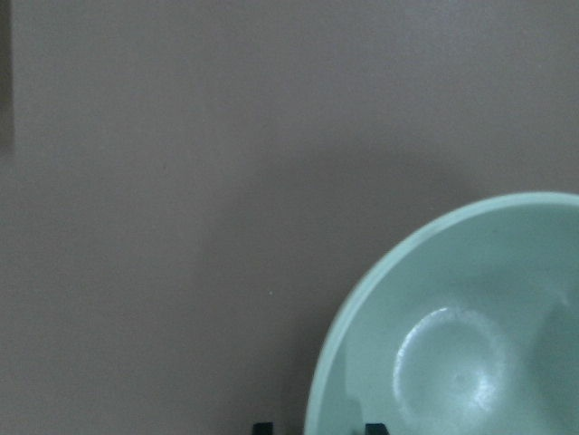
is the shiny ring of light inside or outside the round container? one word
inside

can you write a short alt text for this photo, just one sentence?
a slightly blurry close-up of a pale green round container on a plain grey-brown surface.

From the camera, how far is the bowl near (452, 345)? In mm, please. No need to be exact.
167 mm

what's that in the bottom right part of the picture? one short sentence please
it's a round, pale green bowl or cup, partly cut off by the edge.

